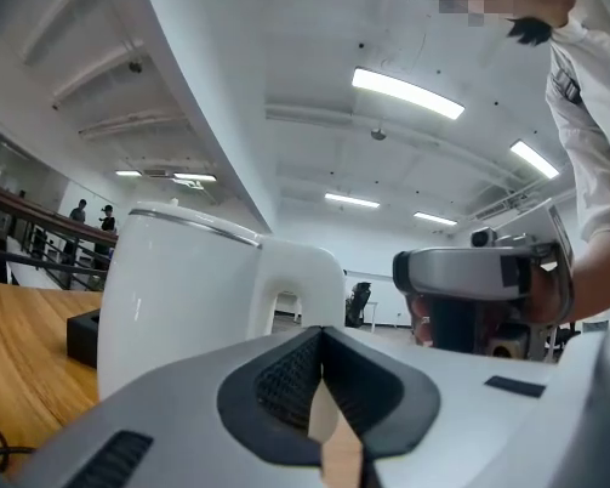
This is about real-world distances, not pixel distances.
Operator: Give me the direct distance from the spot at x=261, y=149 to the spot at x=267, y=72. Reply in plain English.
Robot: approx 1.26 m
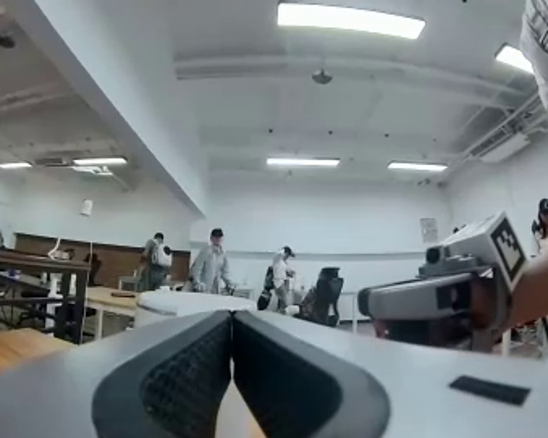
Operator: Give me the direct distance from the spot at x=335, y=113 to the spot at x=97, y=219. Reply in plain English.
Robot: approx 5.54 m
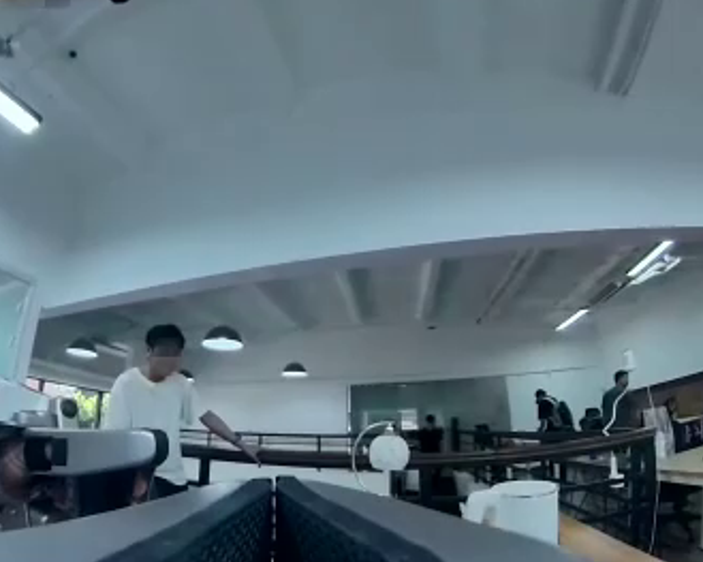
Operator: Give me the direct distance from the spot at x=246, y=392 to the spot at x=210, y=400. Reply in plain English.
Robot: approx 0.92 m
